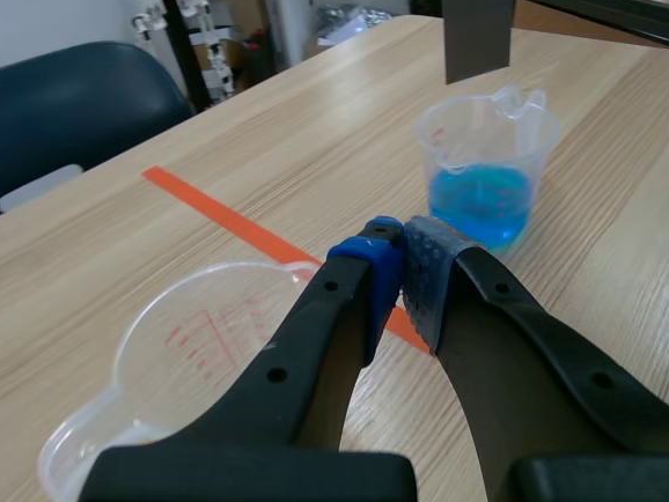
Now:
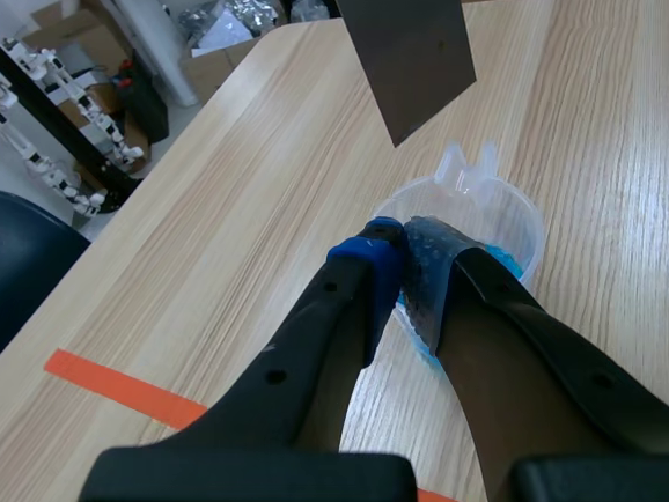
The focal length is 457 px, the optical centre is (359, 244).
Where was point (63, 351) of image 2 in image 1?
[159, 168]
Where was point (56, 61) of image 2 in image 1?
[206, 7]
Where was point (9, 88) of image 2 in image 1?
[163, 15]
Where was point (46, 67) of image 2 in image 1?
[197, 9]
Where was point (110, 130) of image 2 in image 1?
[225, 80]
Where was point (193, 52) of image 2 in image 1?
[319, 41]
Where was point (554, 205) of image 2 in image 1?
[580, 176]
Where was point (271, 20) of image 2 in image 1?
hidden
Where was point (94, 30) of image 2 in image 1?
out of view
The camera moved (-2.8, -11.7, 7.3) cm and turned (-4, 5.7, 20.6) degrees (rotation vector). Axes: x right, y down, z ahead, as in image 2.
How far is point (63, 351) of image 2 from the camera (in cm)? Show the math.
Same point in image 1: (159, 168)
Lens distortion: small
Corrected for the turn = (159, 168) rotated by (4, -5.7, -20.6) degrees = (80, 219)
Parallax in y = 219 - 351 = -132 px
Pixels from centre = 219 - 244 = -25 px
Depth = (focal length * move down - pixels from centre * move ahead) / parallax = (457 * (-11.7) - (-25) * 7.3) / (-132) = (-5346.9 - (-182.5)) / (-132) = -5164.4 / (-132) = 39.1 cm
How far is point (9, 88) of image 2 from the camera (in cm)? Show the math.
Same point in image 1: (163, 15)
Lens distortion: small
Corrected for the turn = (163, 15) rotated by (4, -5.7, -20.6) degrees = (17, 61)
Parallax in y = 61 - 88 = -27 px
Pixels from centre = 61 - 244 = -183 px
Depth = (focal length * move down - pixels from centre * move ahead) / parallax = (457 * (-11.7) - (-183) * 7.3) / (-27) = (-5346.9 - (-1335.9)) / (-27) = -4011 / (-27) = 148.6 cm
